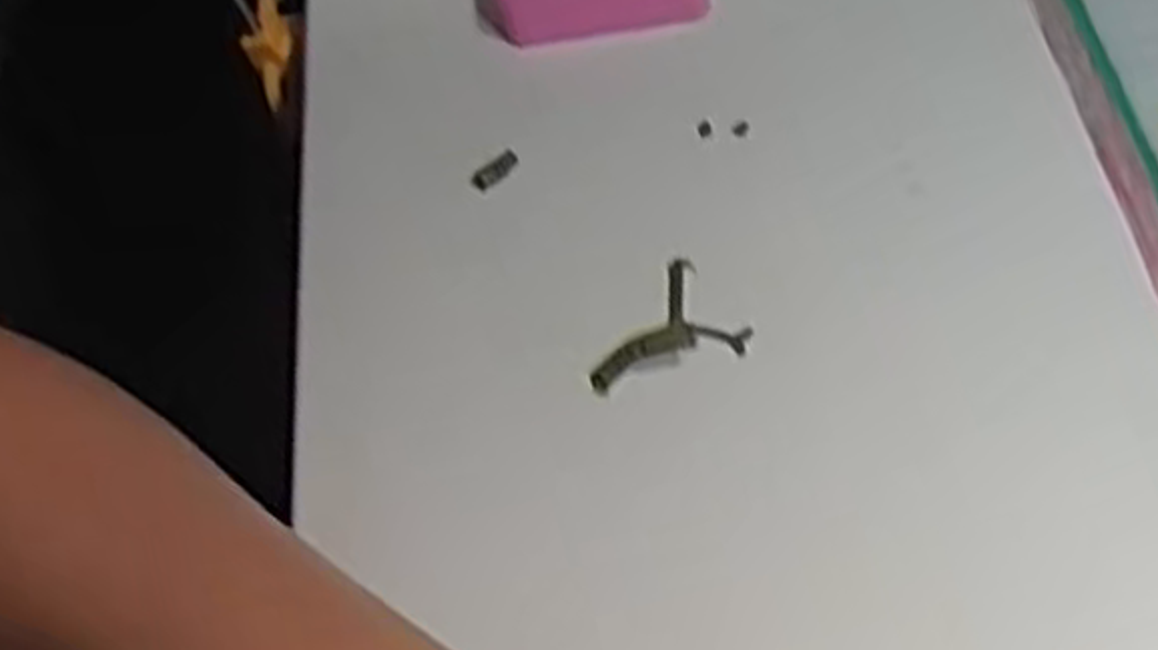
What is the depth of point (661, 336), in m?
0.385
